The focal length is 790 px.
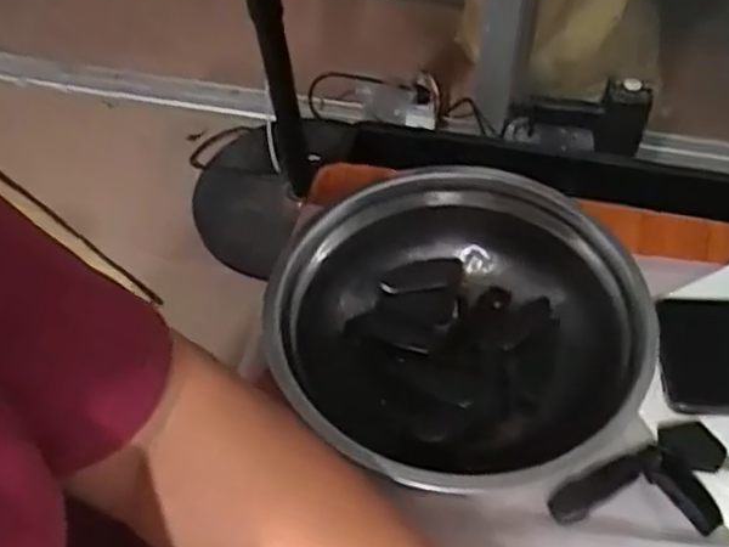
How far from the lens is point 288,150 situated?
51.30 inches

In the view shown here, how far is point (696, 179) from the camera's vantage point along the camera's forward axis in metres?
0.93

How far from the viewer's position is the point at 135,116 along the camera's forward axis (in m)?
1.45

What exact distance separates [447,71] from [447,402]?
133.6 centimetres

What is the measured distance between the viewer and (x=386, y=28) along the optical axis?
1.72m

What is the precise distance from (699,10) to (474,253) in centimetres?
103.0

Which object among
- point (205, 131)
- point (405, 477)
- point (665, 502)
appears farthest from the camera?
point (205, 131)

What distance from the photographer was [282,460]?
34.0 cm

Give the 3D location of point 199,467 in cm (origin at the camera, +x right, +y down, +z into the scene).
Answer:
(-6.7, 8.0, 33.1)

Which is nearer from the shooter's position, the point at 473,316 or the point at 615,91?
the point at 473,316

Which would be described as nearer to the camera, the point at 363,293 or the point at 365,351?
the point at 365,351

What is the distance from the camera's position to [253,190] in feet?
4.37

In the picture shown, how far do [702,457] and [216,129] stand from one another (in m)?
1.16

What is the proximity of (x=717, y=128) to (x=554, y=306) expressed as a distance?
1.26m

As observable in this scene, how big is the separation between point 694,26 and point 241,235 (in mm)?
828

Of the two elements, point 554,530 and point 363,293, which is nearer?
point 554,530

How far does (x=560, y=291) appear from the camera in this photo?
0.48 m

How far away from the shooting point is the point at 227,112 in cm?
141.5

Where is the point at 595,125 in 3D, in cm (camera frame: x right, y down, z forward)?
(36.2, -23.1, 121.1)

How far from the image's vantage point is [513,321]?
0.47m

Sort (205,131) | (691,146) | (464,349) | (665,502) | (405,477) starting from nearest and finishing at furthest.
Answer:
(405,477), (665,502), (464,349), (691,146), (205,131)

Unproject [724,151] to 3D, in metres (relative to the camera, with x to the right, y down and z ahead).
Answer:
(0.591, -0.201, 1.252)

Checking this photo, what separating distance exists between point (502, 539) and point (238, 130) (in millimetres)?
1101
